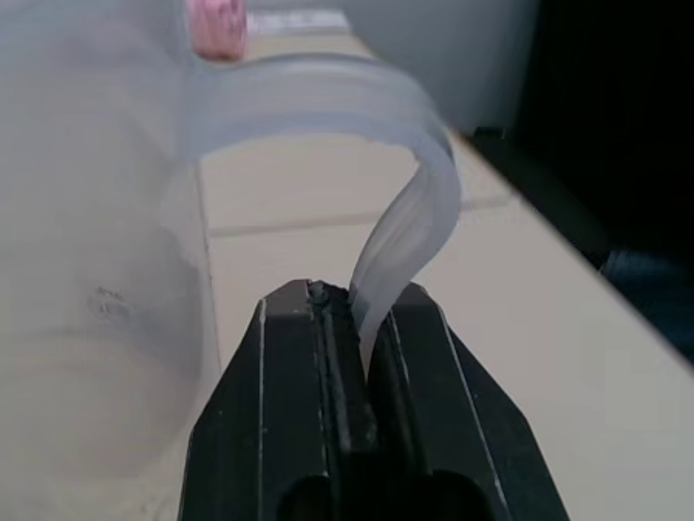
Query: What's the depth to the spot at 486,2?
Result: 0.861 meters.
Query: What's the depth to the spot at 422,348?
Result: 0.067 meters.
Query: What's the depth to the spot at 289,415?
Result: 0.059 meters.
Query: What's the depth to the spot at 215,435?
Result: 0.059 meters.
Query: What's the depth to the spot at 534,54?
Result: 0.892 meters.
